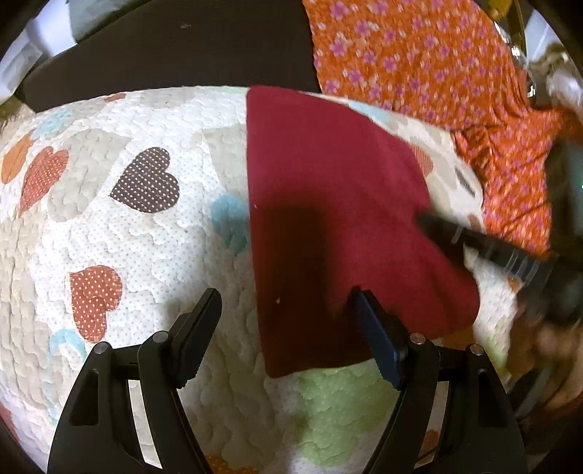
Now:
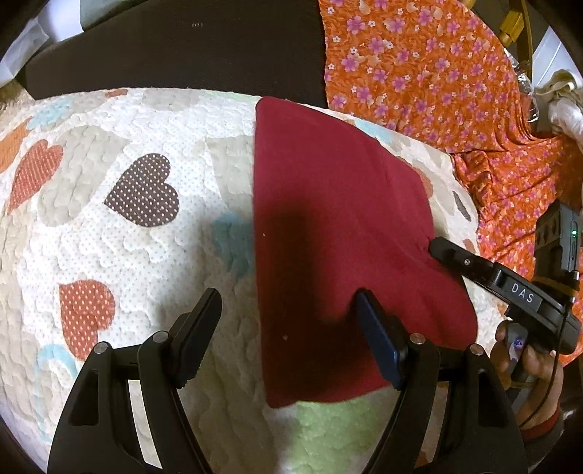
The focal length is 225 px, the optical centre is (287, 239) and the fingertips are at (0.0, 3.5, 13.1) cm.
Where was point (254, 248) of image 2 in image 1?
[251, 225]
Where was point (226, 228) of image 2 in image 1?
[224, 208]
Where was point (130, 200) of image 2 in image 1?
[134, 191]
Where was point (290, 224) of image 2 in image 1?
[285, 204]
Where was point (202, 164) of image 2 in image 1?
[200, 153]
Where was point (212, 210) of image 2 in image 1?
[211, 193]
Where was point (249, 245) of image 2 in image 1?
[246, 223]
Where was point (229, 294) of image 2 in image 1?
[229, 269]
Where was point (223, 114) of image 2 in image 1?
[217, 106]
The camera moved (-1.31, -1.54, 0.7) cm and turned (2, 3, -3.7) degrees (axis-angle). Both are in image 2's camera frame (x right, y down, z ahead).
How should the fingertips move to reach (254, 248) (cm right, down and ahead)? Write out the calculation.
Same point in image 1: (251, 225)
Lens distortion: small
With the camera's turn undone = (251, 225) rotated by (-2, -3, 3.7) degrees = (240, 230)
Shift in y = 230 - 248 = -18 px
Pixels from centre = 230 - 239 = -9 px
Depth = (focal length × move down - pixels from centre × move ahead) / shift = (225 × (-1.54) - (-9) × 0.7) / (-18) = (-346.5 - (-6.3)) / (-18) = -340.2 / (-18) = 18.9 cm
Right of the camera = (x - centre x) × depth / focal length = (254 - 287) × 18.9 / 225 = -2.8 cm
Down from the camera = (y - centre y) × depth / focal length = (248 - 239) × 18.9 / 225 = 0.8 cm
From the fingertips = (right, down, depth) - fingertips = (-2.8, 0.8, 18.9) - (0.0, 3.5, 13.1) = (-2.8, -2.7, 5.8) cm
Would closing now pinch that exact spot? no
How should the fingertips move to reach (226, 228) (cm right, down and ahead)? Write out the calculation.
Same point in image 1: (224, 208)
Lens distortion: small
With the camera's turn undone = (224, 208) rotated by (-2, -3, 3.7) degrees = (213, 211)
Shift in y = 211 - 228 = -17 px
Pixels from centre = 211 - 239 = -28 px
Depth = (focal length × move down - pixels from centre × move ahead) / shift = (225 × (-1.54) - (-28) × 0.7) / (-17) = (-346.5 - (-19.6)) / (-17) = -326.9 / (-17) = 19.2 cm
Right of the camera ≈ -5.4 cm
Down from the camera ≈ -1.0 cm
From the fingertips = (right, down, depth) - fingertips = (-5.4, -1.0, 19.2) - (0.0, 3.5, 13.1) = (-5.4, -4.5, 6.1) cm
Would closing now pinch that exact spot? no
